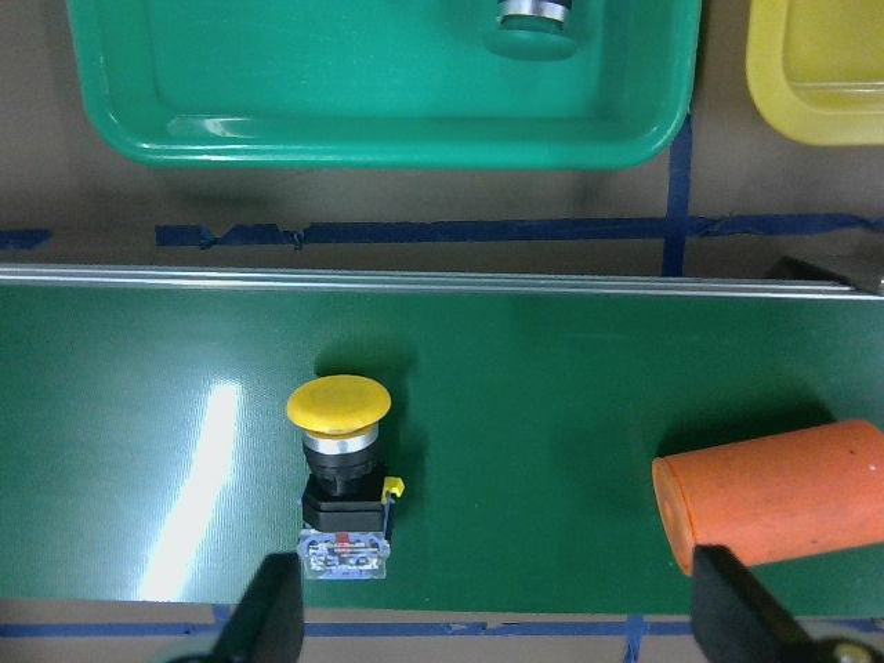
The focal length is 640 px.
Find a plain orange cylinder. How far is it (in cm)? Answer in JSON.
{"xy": [799, 493], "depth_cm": 23.2}
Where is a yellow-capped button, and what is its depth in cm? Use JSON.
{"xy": [336, 404], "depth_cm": 23.8}
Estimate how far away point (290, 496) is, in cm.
27.5
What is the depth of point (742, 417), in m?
0.261
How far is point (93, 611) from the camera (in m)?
0.386
